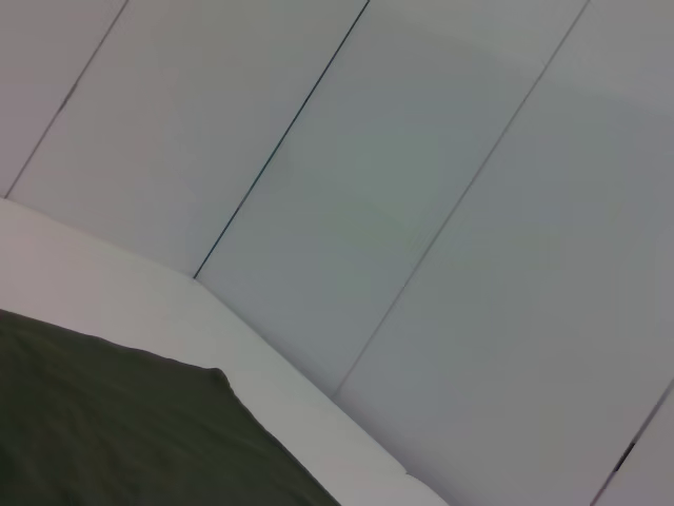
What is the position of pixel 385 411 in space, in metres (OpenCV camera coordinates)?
(0.086, 0.237, 0.989)

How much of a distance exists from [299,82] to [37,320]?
789mm

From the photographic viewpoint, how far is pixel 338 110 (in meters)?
1.208

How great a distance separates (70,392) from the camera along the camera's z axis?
0.484 m

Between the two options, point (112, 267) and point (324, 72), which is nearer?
point (112, 267)

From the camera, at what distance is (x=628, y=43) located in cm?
96.0

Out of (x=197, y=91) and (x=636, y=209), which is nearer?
(x=636, y=209)

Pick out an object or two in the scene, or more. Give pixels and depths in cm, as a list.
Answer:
- shirt [106, 421]: 47.7 cm

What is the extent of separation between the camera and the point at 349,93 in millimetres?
1206

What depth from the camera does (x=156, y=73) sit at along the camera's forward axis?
3.362 ft

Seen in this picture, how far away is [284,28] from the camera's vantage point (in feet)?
3.778

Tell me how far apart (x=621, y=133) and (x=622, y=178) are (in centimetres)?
7.0

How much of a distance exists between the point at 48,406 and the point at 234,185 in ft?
2.692

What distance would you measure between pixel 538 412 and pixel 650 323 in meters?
0.185

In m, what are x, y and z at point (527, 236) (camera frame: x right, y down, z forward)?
(0.291, -0.031, 0.954)

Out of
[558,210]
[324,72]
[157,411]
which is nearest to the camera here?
[157,411]

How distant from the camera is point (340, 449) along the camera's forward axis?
0.795 metres

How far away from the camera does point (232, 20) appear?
1075 mm
